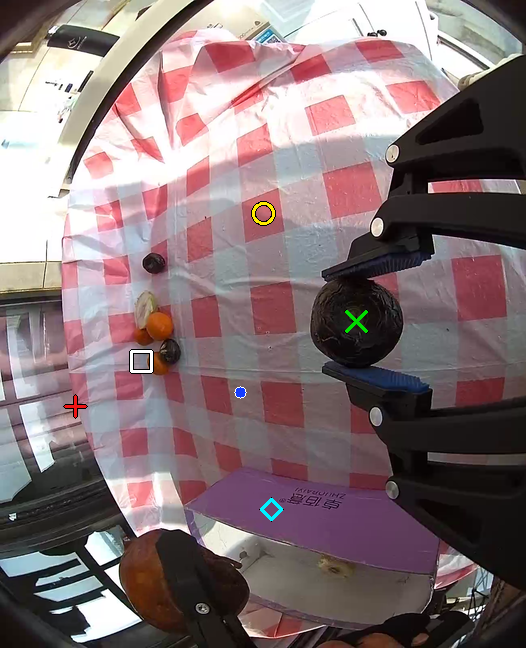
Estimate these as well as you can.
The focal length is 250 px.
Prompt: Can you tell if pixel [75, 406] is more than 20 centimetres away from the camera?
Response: Yes

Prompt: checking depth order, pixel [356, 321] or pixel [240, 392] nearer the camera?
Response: It's pixel [356, 321].

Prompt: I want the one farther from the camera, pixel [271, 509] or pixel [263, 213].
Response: The more distant is pixel [263, 213].

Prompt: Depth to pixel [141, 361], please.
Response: Somewhere near 43 centimetres.

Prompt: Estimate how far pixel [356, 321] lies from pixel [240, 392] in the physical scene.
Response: Somewhere around 26 centimetres.

